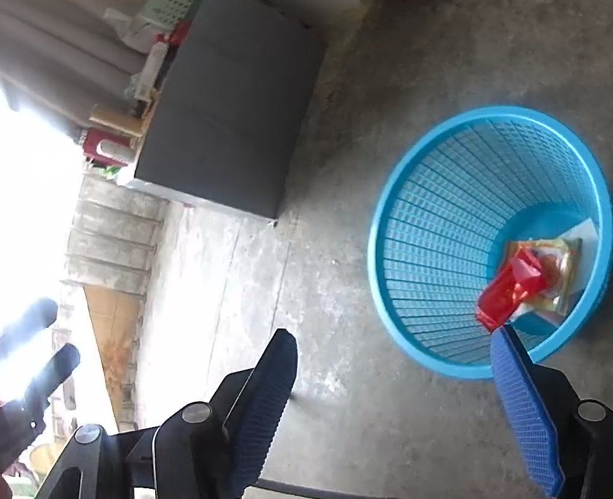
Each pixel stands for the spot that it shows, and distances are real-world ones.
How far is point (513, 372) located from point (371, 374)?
0.618 meters

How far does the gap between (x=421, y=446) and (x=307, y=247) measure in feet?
1.698

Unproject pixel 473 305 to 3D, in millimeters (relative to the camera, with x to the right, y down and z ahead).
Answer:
(208, 72, 450)

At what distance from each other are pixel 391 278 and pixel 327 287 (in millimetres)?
416

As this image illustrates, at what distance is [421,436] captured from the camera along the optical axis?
55.6 cm

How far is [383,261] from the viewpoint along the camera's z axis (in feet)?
1.371

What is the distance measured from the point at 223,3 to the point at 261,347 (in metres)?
0.913

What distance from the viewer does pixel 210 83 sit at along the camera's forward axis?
89.1 cm

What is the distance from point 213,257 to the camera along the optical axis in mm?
1417

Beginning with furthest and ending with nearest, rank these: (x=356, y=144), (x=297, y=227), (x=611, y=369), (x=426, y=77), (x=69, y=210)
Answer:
1. (x=69, y=210)
2. (x=297, y=227)
3. (x=356, y=144)
4. (x=426, y=77)
5. (x=611, y=369)

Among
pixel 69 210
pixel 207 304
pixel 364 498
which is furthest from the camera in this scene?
pixel 69 210

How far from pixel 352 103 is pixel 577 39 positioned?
55.7 cm

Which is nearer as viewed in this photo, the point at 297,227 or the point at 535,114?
the point at 535,114

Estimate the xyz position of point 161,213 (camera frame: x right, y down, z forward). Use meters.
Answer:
(-0.876, -0.206, 2.200)

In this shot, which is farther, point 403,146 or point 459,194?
point 403,146

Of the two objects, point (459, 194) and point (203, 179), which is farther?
point (203, 179)

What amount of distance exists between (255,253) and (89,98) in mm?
717

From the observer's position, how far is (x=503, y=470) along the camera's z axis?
0.428 meters

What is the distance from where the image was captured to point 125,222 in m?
2.097

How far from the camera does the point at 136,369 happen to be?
88.93 inches

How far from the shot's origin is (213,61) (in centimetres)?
88.5

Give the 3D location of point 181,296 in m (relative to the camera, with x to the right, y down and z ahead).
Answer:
(-0.563, 0.206, 1.660)

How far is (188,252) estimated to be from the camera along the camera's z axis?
5.544 ft
